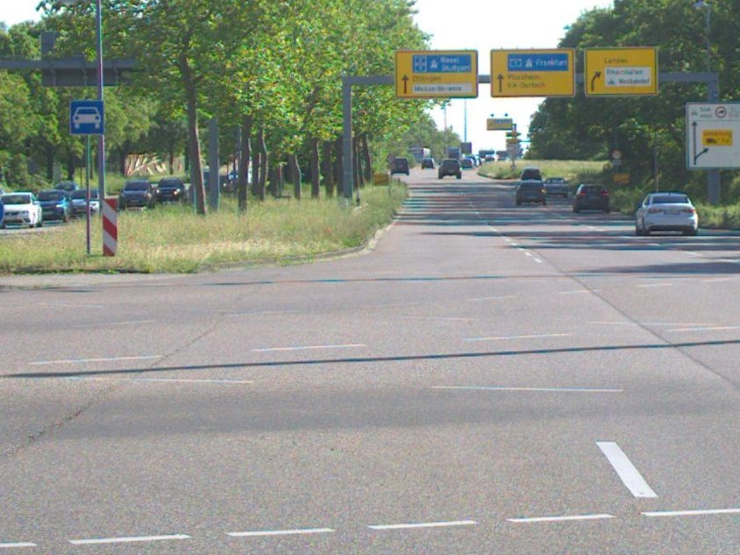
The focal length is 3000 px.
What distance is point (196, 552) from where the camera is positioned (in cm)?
1281

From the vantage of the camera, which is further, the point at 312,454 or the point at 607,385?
the point at 607,385

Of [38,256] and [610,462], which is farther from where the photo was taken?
[38,256]

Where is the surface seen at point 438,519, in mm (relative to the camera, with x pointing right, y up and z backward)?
(324, -1124, -14091)

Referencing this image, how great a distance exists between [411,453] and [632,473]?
1.62 metres

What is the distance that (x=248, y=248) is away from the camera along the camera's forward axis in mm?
54902

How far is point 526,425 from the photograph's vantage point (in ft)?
63.0

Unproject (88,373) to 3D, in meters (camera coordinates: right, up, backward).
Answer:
(-2.26, -0.77, -24.32)

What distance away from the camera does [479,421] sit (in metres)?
19.7

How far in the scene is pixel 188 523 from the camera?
13.9m

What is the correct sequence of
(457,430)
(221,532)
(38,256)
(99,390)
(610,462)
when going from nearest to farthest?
(221,532) < (610,462) < (457,430) < (99,390) < (38,256)

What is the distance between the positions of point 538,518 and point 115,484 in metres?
2.53

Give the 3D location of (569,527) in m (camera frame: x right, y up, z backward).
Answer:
(0.91, -1.14, -13.75)

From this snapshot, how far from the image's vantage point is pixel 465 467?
54.5ft

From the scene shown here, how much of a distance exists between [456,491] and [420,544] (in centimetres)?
210

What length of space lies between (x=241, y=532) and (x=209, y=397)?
7.91 meters

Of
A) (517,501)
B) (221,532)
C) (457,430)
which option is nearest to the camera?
(221,532)

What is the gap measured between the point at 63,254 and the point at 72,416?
32.4 m

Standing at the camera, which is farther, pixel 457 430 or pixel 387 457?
pixel 457 430

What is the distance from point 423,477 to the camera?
15946mm

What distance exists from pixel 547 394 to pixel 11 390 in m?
3.93

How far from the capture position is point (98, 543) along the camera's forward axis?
43.4 ft

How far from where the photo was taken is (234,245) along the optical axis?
179 feet
